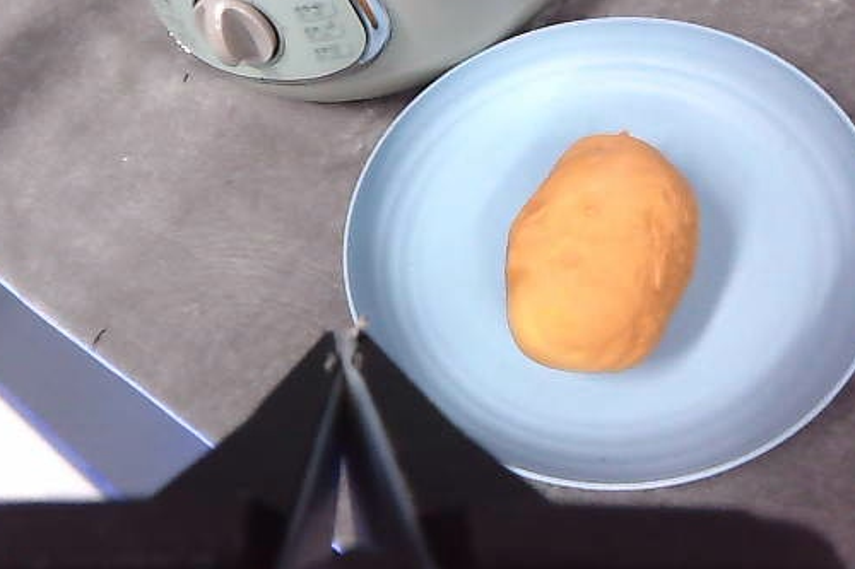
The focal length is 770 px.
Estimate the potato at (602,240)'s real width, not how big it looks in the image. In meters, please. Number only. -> 0.061
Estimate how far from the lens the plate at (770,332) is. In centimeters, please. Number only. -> 27.9
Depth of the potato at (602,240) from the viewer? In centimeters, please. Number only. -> 25.9
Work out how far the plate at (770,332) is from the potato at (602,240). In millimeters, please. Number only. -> 78
